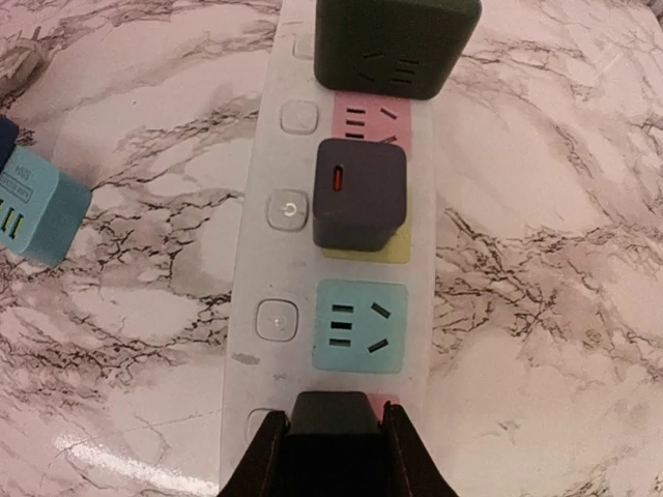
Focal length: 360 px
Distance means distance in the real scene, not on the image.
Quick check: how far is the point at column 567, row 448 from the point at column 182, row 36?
13.4 inches

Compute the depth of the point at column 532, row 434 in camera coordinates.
5.9 inches

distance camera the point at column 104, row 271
6.3 inches

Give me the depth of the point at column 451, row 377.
6.1 inches

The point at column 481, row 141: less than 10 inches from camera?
Yes

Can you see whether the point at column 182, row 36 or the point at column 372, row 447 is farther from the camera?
The point at column 182, row 36

